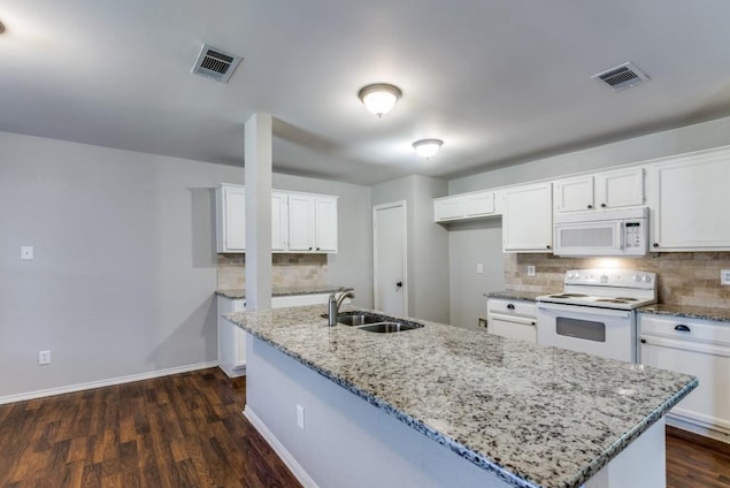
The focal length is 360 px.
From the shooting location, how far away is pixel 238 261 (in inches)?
171

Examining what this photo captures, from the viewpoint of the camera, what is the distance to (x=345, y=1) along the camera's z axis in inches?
63.2

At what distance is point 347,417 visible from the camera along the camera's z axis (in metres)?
1.58

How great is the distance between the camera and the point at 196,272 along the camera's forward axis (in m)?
4.09

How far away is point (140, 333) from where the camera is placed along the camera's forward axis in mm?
3770

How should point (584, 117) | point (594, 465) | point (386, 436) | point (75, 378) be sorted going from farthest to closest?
point (75, 378), point (584, 117), point (386, 436), point (594, 465)

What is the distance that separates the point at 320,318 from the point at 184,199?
2.60 metres

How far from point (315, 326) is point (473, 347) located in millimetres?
932

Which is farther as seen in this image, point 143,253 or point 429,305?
point 429,305

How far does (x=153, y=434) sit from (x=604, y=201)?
4136 mm

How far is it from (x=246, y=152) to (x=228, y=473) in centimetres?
231

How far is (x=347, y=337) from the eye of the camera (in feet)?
6.06

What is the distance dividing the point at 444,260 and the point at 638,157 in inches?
96.9

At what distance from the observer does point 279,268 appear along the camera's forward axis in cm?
461

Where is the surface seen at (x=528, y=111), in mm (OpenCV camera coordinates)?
(1263, -1026, 2793)

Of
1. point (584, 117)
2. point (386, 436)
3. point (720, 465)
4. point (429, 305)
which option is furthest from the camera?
point (429, 305)

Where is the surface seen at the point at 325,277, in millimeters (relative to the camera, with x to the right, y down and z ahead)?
(-544, 475, 5026)

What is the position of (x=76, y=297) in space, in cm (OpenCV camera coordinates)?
(-279, 52, 348)

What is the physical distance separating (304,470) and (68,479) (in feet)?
4.62

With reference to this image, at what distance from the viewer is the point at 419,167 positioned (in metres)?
4.47

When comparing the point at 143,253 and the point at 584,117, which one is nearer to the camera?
the point at 584,117

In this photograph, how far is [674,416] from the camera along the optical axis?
2.67m

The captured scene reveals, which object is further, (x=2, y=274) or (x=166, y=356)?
(x=166, y=356)
